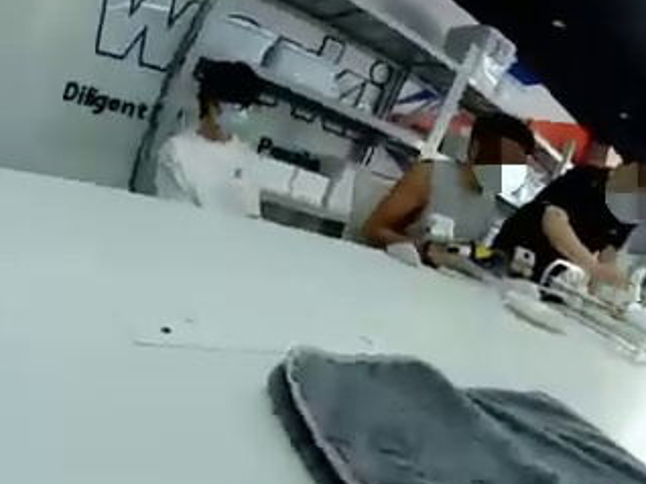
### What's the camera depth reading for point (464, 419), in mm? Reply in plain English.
The depth of point (464, 419) is 312 millimeters.

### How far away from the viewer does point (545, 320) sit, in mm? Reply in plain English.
The depth at point (545, 320) is 976 millimeters.

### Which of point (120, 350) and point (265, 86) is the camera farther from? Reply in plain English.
Comparing point (265, 86) and point (120, 350), the more distant object is point (265, 86).

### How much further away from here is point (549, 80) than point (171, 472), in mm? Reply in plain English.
Subtracting the depth of point (171, 472) from that of point (549, 80) gives 3563 millimeters.

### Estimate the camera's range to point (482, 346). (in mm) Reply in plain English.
The depth of point (482, 346) is 594 millimeters.

